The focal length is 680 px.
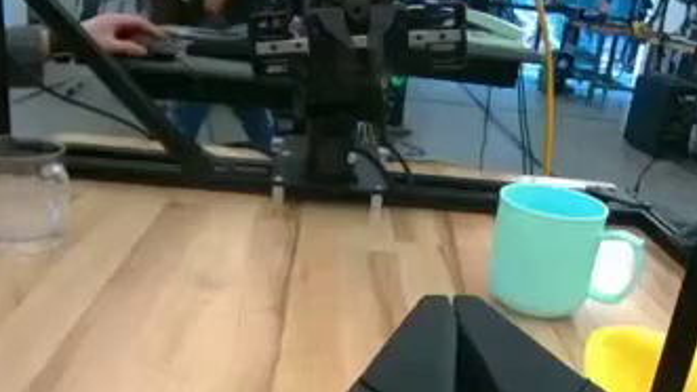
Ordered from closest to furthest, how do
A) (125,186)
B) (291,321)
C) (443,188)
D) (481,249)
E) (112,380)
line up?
(112,380)
(291,321)
(481,249)
(125,186)
(443,188)

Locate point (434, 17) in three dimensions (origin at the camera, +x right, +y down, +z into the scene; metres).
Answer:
(0.075, -0.153, 0.587)

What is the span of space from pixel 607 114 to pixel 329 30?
4.849m

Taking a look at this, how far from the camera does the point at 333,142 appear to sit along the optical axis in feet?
2.455

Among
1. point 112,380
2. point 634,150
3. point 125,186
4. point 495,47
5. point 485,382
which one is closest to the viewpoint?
point 485,382

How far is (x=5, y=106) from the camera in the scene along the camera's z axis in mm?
744

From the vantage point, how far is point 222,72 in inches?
44.02

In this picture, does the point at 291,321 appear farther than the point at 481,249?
No

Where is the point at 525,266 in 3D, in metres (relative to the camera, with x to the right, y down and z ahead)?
(0.141, 0.056, 0.534)

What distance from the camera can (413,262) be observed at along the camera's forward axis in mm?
618

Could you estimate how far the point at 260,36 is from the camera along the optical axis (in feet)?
1.937

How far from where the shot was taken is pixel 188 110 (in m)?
1.139

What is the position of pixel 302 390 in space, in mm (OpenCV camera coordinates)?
(-28, 119, 420)

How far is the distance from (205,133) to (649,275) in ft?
2.298

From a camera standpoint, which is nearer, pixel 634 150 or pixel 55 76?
pixel 55 76

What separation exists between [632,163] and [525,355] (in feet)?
14.102

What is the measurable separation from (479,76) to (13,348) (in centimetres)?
81.1

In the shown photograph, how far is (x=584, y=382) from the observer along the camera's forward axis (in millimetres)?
74

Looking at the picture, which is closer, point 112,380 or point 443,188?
point 112,380

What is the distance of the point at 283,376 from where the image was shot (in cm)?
43.3

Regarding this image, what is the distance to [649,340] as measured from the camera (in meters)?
0.411

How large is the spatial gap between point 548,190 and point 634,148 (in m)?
4.215

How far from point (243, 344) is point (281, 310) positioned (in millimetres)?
55
